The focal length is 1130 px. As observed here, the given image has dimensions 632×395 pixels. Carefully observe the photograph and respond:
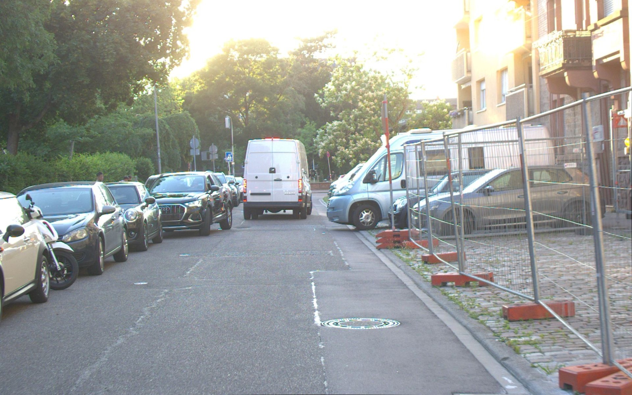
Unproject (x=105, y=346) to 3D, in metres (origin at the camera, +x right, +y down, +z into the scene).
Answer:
(-1.90, 1.38, 10.23)

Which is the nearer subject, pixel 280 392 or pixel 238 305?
pixel 280 392

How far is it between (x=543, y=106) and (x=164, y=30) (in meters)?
13.4

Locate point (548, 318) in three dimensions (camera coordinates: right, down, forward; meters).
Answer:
(2.30, 1.21, 11.06)

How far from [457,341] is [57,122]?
36497 millimetres

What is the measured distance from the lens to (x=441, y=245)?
712 inches

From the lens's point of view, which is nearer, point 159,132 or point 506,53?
point 506,53

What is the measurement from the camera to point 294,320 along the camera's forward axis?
1188 cm

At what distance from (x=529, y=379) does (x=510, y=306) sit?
425 cm

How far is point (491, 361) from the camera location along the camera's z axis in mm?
9385

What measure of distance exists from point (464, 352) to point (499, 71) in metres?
39.0

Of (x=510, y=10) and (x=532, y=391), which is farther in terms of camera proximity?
(x=510, y=10)

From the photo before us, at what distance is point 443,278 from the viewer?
1471cm

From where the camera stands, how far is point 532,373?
28.1ft

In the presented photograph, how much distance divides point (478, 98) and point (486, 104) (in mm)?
5496

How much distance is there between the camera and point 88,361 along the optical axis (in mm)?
9466

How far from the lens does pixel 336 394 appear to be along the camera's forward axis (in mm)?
8042

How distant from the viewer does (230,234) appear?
28.7 metres

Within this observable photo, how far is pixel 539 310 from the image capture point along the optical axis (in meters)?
11.1

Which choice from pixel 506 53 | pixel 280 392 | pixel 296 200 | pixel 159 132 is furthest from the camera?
pixel 159 132

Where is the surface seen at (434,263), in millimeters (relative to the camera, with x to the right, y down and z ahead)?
(1929, 1119, 18051)

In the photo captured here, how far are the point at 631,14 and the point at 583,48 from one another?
4692 millimetres

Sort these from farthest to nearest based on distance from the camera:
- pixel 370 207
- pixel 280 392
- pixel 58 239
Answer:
pixel 370 207
pixel 58 239
pixel 280 392
